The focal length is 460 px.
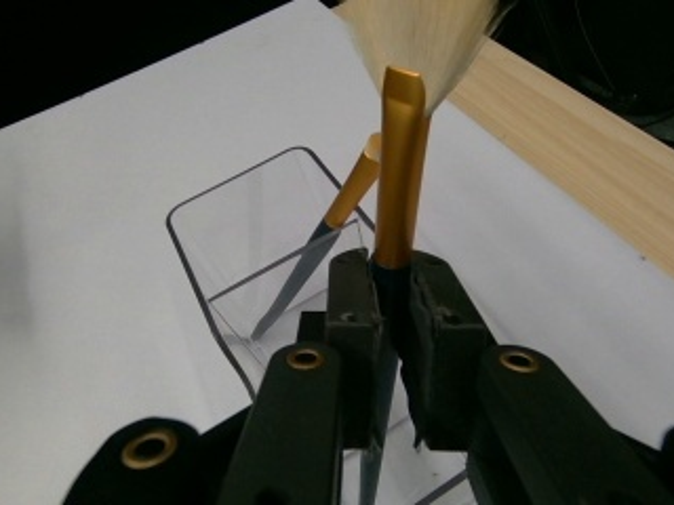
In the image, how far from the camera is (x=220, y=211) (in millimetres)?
181

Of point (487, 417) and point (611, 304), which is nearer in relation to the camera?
point (487, 417)

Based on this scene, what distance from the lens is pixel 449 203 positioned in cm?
28.1

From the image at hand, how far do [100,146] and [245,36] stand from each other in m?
0.176

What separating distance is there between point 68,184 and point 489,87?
346 mm

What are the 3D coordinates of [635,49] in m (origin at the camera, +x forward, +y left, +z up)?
(1.148, -0.756, 0.516)

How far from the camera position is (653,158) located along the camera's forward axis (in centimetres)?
30.2

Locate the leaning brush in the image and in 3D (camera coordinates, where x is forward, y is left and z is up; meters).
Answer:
[340,215], at (0.155, -0.001, 0.012)

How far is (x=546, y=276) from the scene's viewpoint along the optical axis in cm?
24.1

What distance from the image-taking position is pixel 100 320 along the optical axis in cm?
27.6

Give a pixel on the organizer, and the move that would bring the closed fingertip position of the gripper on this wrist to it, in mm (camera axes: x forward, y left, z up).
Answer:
(209,253), offset (76, 62, 6)

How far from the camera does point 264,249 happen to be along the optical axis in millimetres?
206

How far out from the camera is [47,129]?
0.409 meters

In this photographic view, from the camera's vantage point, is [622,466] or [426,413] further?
[426,413]

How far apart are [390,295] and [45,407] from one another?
0.241 meters

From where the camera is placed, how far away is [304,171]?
0.616 feet

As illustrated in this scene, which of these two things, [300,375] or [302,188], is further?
[302,188]

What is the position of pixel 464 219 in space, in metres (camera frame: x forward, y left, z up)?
(0.272, -0.076, 0.019)

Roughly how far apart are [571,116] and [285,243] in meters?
0.255
